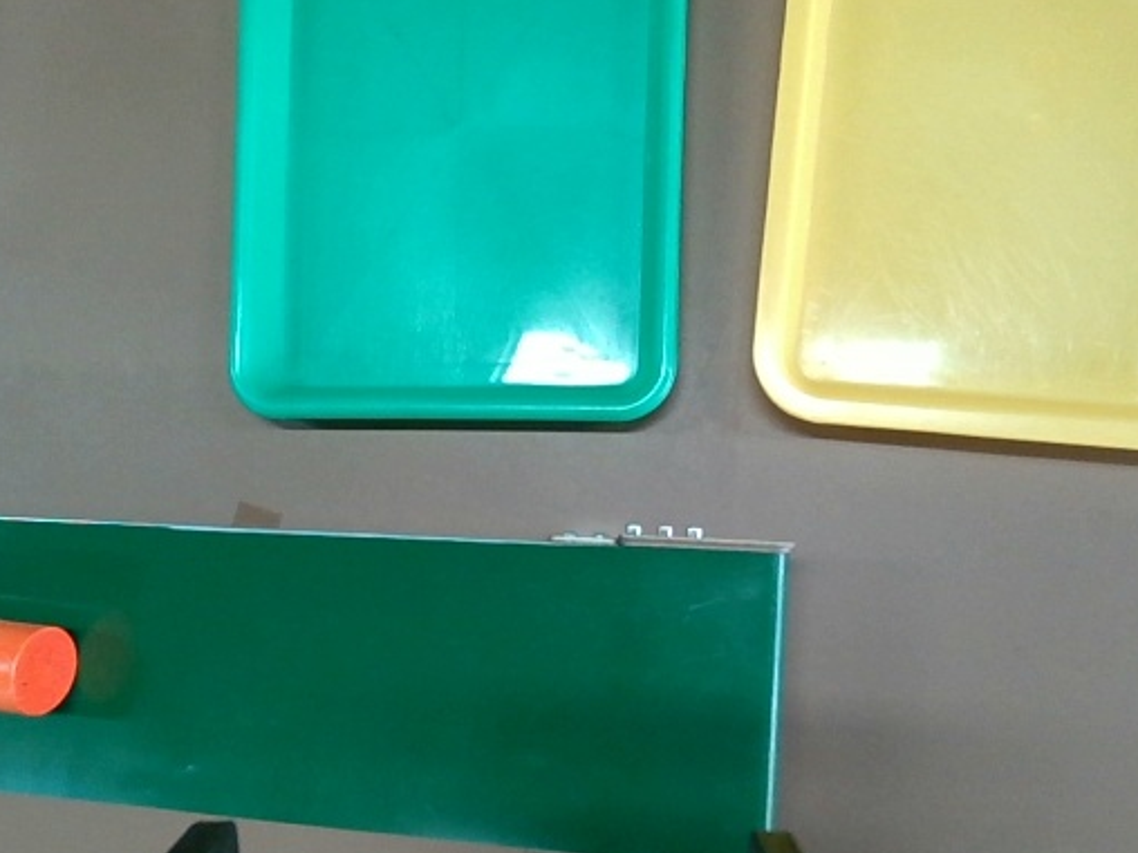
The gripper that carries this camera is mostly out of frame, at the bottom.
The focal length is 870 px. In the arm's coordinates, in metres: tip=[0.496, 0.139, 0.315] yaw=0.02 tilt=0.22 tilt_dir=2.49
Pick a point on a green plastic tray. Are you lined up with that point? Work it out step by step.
Green plastic tray: pixel (460, 169)
Going straight down, the gripper lands at: (625, 667)
Error right in the picture ≈ -0.095 m
Error up in the picture ≈ 0.275 m
Picture right, in the arm's axes = (cos(yaw), sin(yaw)) = (cos(0.02), sin(0.02)) = (1.000, 0.020)
Picture up, in the arm's axes = (-sin(yaw), cos(yaw)) = (-0.020, 1.000)
Move = error right · picture right + error up · picture up = -0.095 · (1.000, 0.020) + 0.275 · (-0.020, 1.000) = (-0.101, 0.273) m
New position = tip + move = (0.496, 0.139) + (-0.101, 0.273) = (0.395, 0.412) m
Distance to move = √((-0.101)² + 0.273²) = 0.291 m
Lined up (within 0.02 m)? 0.291 ≥ 0.02, so no
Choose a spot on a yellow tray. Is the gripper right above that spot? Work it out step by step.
Yellow tray: pixel (1018, 242)
Going straight down, the gripper lands at: (625, 667)
Error right in the picture ≈ 0.201 m
Error up in the picture ≈ 0.211 m
Picture right, in the arm's axes = (cos(yaw), sin(yaw)) = (cos(0.02), sin(0.02)) = (1.000, 0.020)
Picture up, in the arm's axes = (-sin(yaw), cos(yaw)) = (-0.020, 1.000)
Move = error right · picture right + error up · picture up = 0.201 · (1.000, 0.020) + 0.211 · (-0.020, 1.000) = (0.197, 0.215) m
New position = tip + move = (0.496, 0.139) + (0.197, 0.215) = (0.693, 0.354) m
Distance to move = √(0.197² + 0.215²) = 0.292 m
Lined up (within 0.02 m)? 0.292 ≥ 0.02, so no
